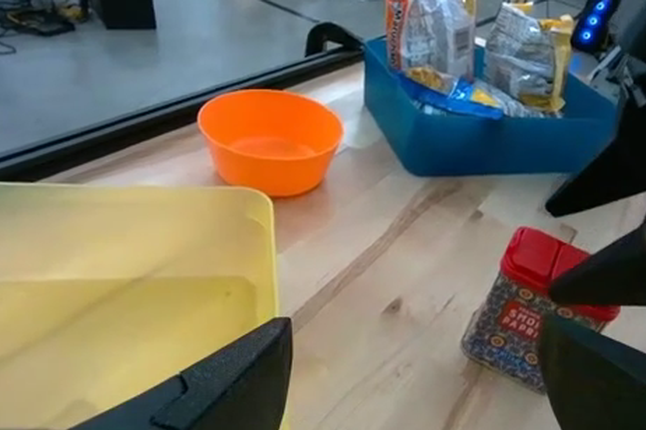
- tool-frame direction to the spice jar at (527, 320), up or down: down
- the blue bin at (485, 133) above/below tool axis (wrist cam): 0.7 inches up
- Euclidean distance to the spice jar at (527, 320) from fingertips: 6.7 inches
